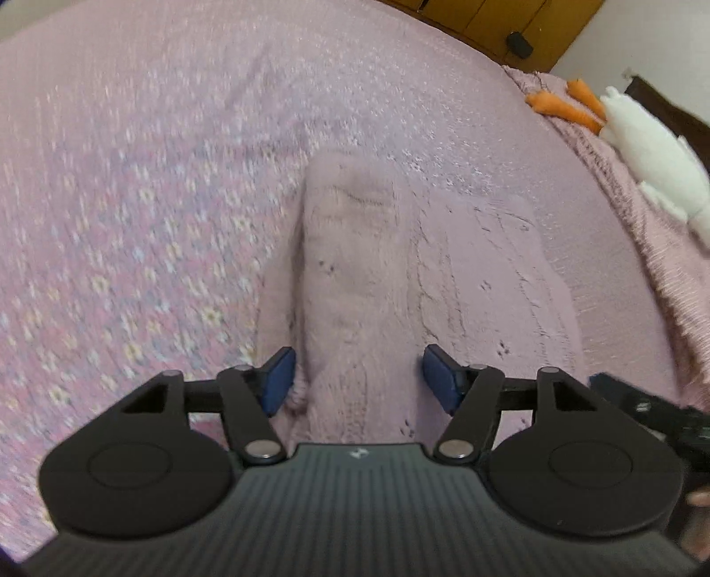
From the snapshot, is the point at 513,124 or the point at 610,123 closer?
the point at 513,124

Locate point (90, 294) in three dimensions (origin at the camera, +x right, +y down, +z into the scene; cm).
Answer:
(-14.5, 0.9, 13.5)

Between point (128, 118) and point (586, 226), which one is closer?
point (128, 118)

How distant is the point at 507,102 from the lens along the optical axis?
705 mm

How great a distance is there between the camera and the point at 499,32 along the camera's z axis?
1790mm

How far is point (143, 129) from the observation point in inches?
7.96

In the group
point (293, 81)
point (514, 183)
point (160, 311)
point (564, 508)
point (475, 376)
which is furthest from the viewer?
point (514, 183)

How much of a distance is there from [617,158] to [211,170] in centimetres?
106.8

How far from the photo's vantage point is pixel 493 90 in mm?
703

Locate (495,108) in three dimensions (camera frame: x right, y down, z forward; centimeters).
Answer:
(29.1, -36.3, 60.0)

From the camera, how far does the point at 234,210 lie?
0.20m

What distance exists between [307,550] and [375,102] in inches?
16.14

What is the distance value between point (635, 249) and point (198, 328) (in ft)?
2.88

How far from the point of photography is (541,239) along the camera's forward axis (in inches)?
14.00

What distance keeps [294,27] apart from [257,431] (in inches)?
22.95

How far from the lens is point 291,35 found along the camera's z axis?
0.40 metres

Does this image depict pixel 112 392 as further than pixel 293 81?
No

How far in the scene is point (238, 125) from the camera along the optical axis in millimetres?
244

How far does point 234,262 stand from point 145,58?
0.969 ft

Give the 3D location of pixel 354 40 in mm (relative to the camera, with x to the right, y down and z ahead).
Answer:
(-8, -429, 487)

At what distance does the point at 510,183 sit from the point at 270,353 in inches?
14.90

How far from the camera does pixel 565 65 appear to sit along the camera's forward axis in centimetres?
178.8

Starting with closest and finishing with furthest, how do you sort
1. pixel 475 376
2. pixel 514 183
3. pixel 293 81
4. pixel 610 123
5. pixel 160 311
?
pixel 475 376
pixel 160 311
pixel 293 81
pixel 514 183
pixel 610 123
